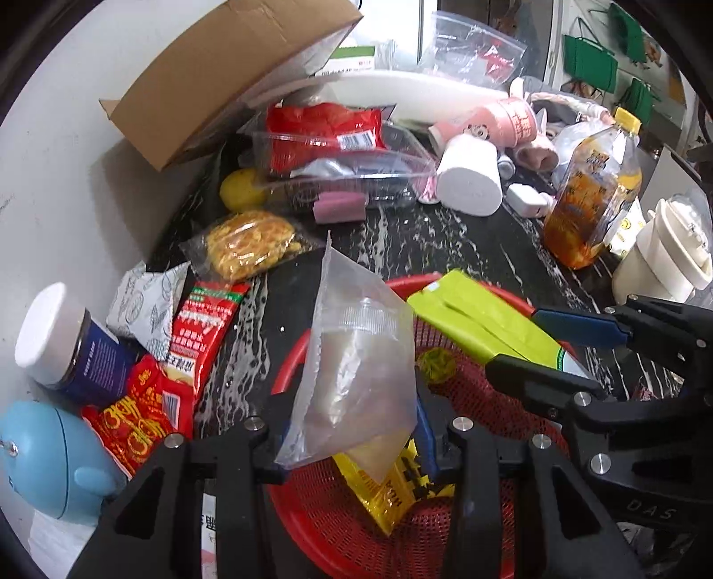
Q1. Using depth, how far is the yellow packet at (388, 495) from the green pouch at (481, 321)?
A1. About 3.7 inches.

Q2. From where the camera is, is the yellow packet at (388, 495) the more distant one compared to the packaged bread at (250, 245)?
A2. No.

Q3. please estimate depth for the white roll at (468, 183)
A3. About 10.4 inches.

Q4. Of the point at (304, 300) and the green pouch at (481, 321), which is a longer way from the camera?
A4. The point at (304, 300).

